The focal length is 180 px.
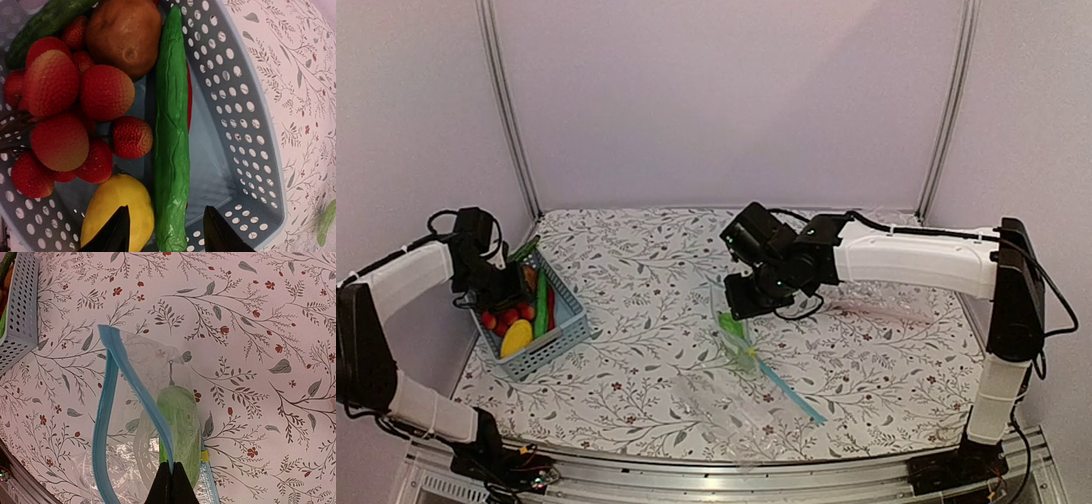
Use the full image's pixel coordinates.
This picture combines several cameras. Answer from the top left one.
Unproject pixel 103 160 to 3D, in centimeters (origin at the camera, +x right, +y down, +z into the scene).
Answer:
(-4.4, 2.6, 12.0)

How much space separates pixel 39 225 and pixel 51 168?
0.222 ft

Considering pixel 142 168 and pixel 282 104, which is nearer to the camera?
pixel 142 168

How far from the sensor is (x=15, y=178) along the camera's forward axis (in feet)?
0.303

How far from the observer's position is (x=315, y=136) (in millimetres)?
255

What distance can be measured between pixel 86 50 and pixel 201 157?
161 millimetres

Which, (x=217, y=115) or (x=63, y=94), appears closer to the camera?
(x=63, y=94)

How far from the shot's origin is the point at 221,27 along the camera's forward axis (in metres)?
0.119

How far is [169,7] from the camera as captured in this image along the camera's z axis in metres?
0.160

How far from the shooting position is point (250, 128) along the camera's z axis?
0.461 feet

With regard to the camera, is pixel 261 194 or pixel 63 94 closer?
pixel 63 94

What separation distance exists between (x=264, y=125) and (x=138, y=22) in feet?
0.409

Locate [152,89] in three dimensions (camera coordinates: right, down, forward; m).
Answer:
(-0.013, -0.034, 0.176)

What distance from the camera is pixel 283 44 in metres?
0.231

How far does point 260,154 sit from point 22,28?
236mm

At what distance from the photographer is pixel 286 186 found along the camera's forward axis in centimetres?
23.7

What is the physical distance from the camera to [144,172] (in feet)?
0.594

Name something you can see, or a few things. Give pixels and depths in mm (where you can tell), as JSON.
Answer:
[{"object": "long green vegetable", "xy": [170, 131], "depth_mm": 139}, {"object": "blue basket", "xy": [246, 131], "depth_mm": 147}, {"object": "yellow food", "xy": [114, 208]}]
